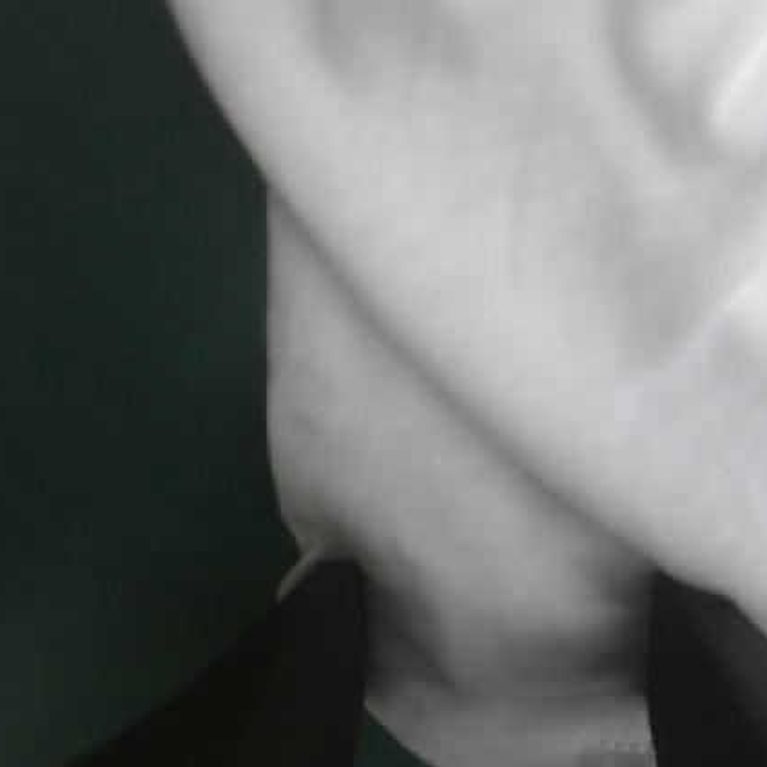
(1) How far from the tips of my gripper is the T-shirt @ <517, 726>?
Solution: 14 mm.
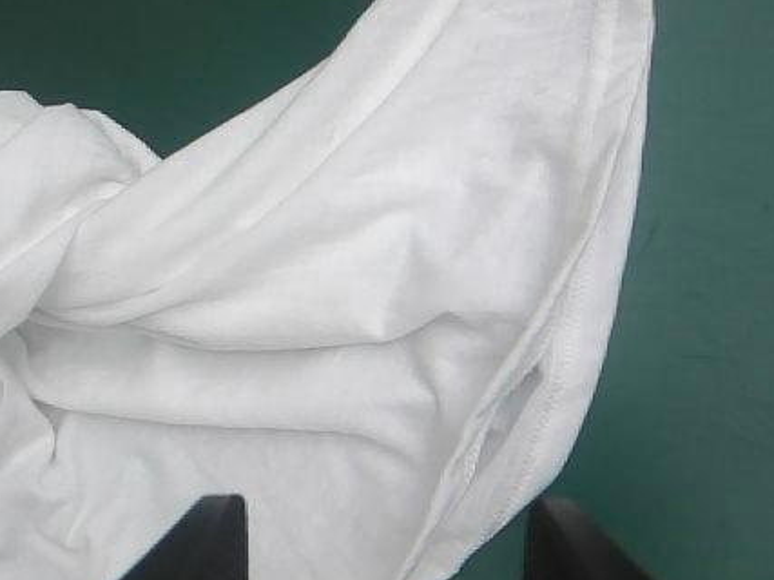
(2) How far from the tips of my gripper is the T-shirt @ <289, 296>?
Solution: 177 mm.
